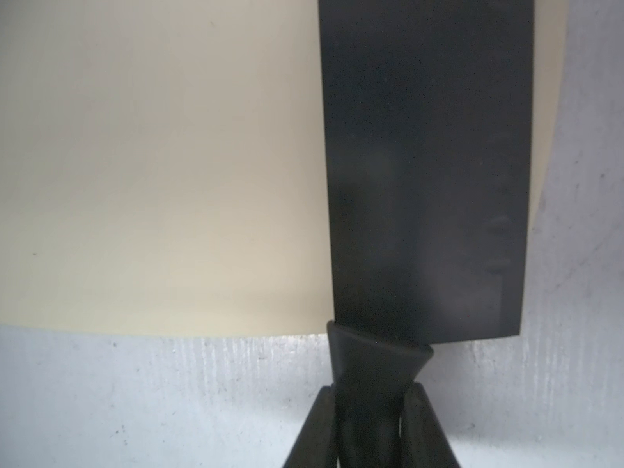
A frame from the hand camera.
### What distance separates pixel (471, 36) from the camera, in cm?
~7.9 centimetres

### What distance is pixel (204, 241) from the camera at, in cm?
~10.9 centimetres

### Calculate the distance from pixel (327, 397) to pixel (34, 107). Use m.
~0.154 metres

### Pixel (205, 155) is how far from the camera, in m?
~0.104 metres

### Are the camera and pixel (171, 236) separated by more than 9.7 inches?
no

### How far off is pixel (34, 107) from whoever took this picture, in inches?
~4.6 inches

